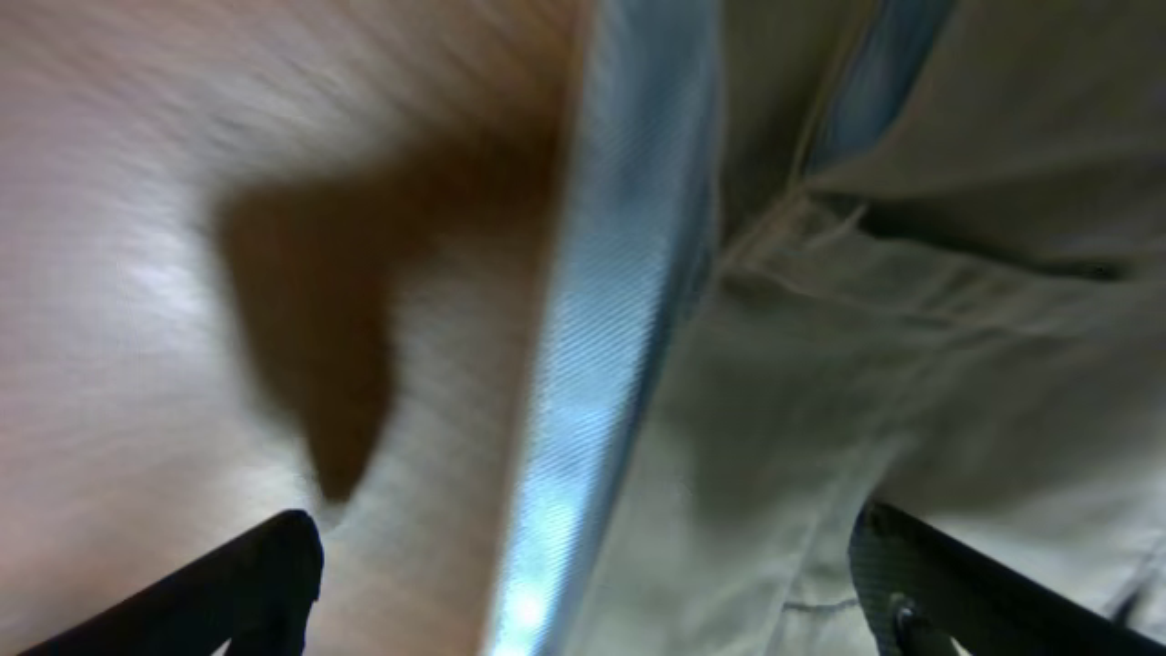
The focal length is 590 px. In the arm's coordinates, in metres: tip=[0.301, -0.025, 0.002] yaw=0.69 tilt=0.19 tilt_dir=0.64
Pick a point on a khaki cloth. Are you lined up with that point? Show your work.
Khaki cloth: at (917, 358)
Spot straight below the gripper: (566, 476)
Gap right in the image: about 0.066 m
Gap up in the image: about 0.020 m
Image right, in the arm's axes = (cos(yaw), sin(yaw)) = (cos(0.69), sin(0.69)) = (0.771, 0.637)
Image up, in the arm's axes = (-sin(yaw), cos(yaw)) = (-0.637, 0.771)
Move = gap right * image right + gap up * image up = 0.066 * (0.771, 0.637) + 0.020 * (-0.637, 0.771) = (0.038, 0.057) m
Target = tip + move = (0.301, -0.025) + (0.038, 0.057) = (0.339, 0.032) m
Length of the move = sqrt(0.038^2 + 0.057^2) = 0.069 m
Lined up (within 0.02 m)? 0.069 >= 0.02, so no
